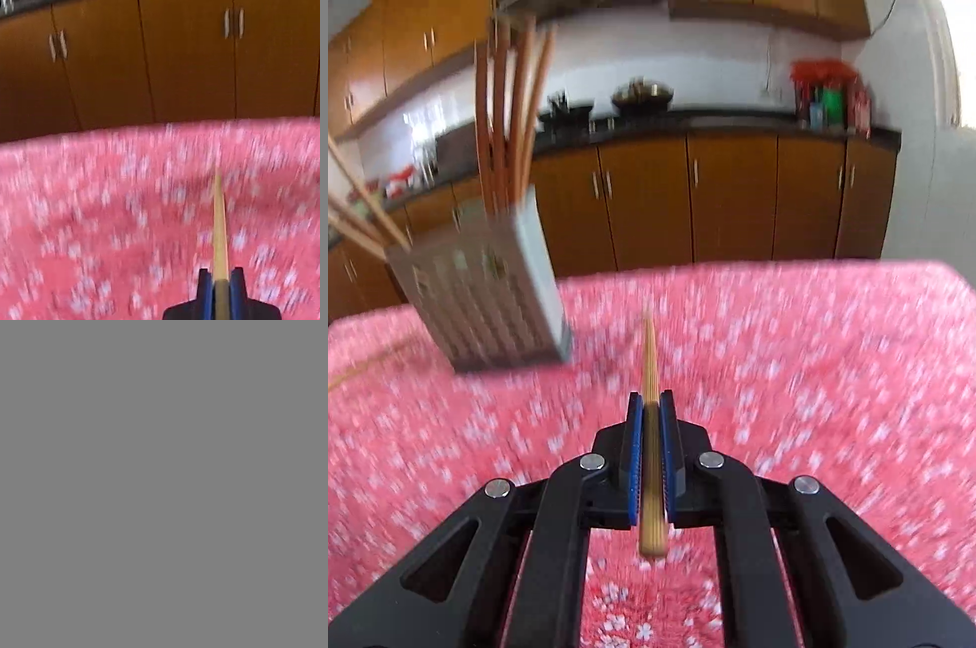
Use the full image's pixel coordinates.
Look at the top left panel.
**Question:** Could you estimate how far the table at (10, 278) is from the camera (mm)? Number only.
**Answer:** 239

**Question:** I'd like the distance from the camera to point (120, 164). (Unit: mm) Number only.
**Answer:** 341

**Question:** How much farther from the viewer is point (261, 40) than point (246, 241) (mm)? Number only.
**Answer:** 1040

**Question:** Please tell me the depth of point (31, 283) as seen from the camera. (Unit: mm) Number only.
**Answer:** 232

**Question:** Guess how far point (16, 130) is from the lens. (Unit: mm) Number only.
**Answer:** 1675

